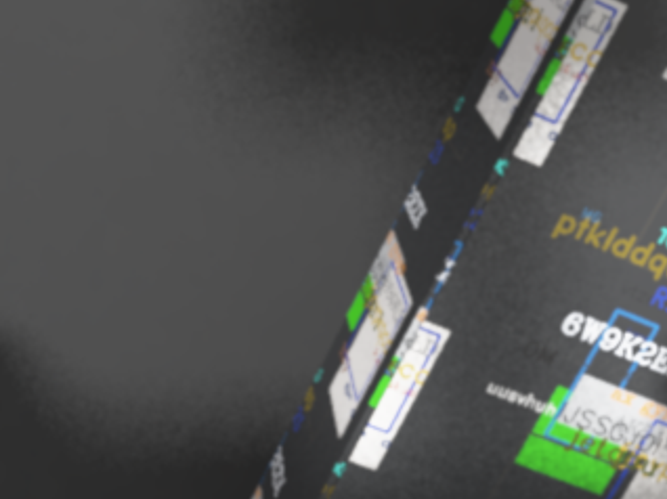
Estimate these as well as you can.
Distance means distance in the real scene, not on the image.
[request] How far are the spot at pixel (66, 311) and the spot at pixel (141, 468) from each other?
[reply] 0.033 meters
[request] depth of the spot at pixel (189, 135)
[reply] 0.210 meters
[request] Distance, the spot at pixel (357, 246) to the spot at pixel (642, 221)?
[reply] 0.050 meters
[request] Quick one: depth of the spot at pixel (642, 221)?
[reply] 0.191 meters
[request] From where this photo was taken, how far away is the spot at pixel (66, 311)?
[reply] 0.220 meters
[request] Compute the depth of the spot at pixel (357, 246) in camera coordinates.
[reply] 0.221 meters
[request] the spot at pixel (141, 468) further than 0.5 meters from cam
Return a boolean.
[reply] false
